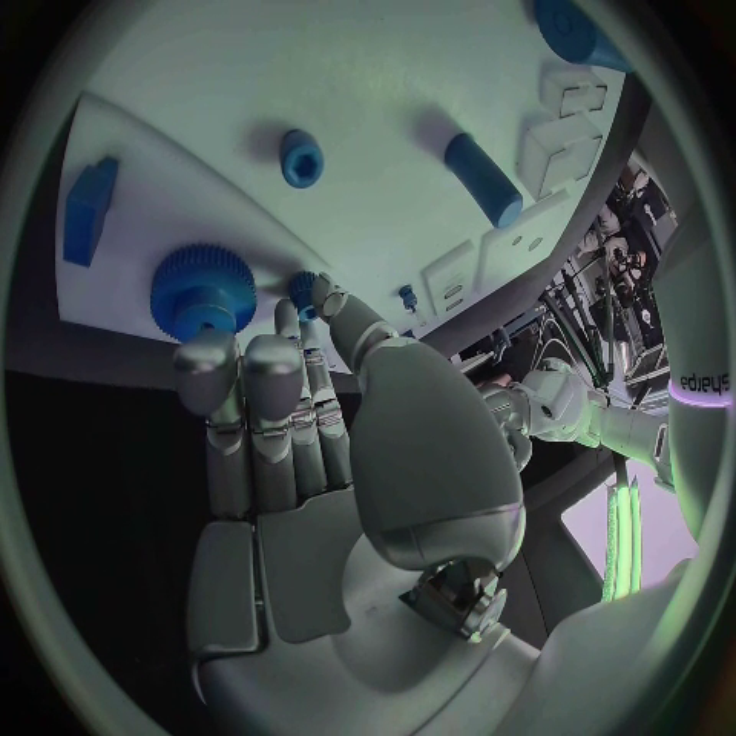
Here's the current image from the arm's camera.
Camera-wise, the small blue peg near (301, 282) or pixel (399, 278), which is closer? the small blue peg near (301, 282)
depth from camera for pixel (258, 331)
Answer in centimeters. 15.3 cm, roughly.
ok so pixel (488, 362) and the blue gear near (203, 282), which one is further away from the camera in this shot Looks like pixel (488, 362).
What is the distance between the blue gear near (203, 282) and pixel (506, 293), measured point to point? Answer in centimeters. Close to 44.3 cm.
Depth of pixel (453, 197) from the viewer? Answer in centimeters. 10.3 cm from the camera.
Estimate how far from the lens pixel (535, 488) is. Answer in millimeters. Roughly 2102 mm.
